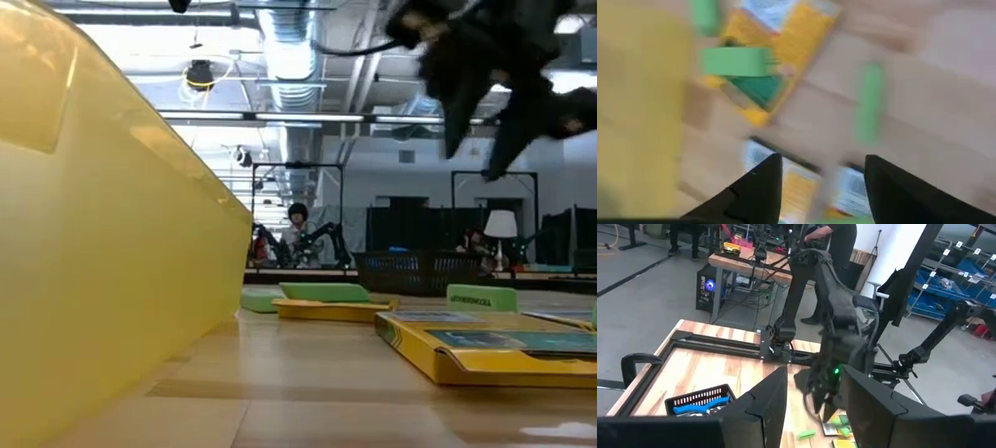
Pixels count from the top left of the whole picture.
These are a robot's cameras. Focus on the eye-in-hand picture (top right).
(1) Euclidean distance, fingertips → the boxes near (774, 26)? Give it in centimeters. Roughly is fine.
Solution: 13 cm.
